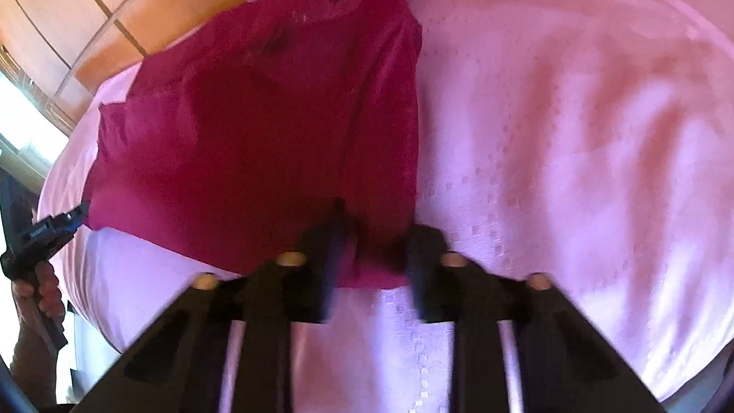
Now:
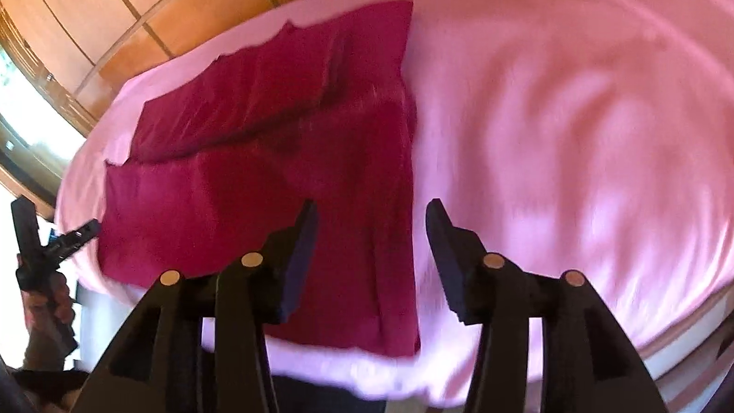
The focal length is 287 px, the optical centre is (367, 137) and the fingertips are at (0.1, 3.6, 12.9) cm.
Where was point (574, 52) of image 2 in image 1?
[612, 39]
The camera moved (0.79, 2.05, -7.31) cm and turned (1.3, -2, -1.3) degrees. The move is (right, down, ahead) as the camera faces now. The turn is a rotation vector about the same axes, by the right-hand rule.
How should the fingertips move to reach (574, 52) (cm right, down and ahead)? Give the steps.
Match in image 1: (612, 39)
Lens distortion: too large to triangulate
Depth by eye ~ 20.9 cm
Right of the camera ~ 19.5 cm
Down from the camera ~ -8.1 cm
Offset = (right, down, depth) - fingertips = (19.5, -8.1, 20.9) - (0.1, 3.6, 12.9) = (19.4, -11.7, 8.0) cm
Would the fingertips close on that exact spot? no
